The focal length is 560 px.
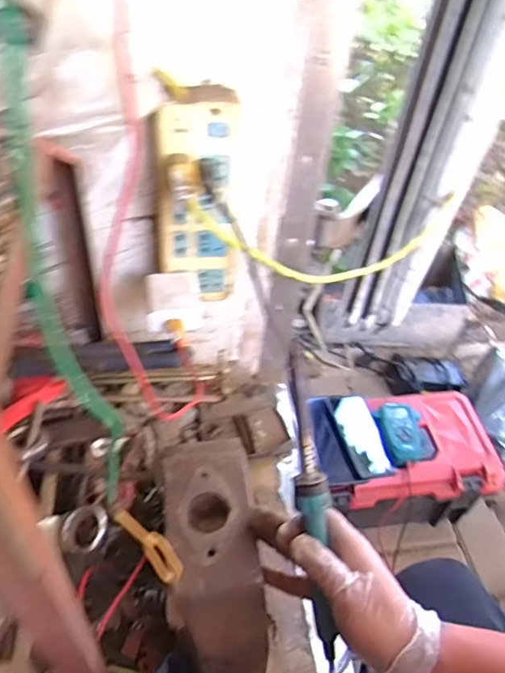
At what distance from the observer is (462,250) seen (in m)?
1.499

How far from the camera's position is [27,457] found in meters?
0.529

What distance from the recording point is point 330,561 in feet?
1.335

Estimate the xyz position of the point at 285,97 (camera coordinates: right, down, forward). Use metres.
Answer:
(0.031, -0.225, 0.529)

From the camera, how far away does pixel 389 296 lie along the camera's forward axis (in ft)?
2.773

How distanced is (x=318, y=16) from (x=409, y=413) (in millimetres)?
632

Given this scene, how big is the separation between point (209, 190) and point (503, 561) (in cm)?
85.3

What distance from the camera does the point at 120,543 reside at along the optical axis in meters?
0.564

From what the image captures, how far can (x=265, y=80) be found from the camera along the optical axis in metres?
0.526

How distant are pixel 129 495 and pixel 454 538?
65.1 cm

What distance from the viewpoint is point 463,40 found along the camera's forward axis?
0.583m

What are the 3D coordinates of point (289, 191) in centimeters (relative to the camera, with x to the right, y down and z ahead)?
(4.0, -15.4, 59.6)

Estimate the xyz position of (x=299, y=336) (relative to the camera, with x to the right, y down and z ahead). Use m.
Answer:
(0.109, 0.000, 1.300)

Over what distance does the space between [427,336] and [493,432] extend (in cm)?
31.8

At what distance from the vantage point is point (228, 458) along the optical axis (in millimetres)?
536

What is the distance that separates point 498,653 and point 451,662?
0.109 ft

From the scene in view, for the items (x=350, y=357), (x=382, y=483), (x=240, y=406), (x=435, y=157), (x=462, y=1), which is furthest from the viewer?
(x=350, y=357)

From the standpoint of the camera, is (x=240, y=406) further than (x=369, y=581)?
Yes

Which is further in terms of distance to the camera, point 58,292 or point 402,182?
point 402,182

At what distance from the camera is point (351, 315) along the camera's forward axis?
0.880 m

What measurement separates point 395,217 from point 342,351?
576mm

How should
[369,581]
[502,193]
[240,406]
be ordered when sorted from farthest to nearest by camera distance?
[502,193] > [240,406] > [369,581]

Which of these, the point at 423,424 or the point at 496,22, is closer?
the point at 496,22
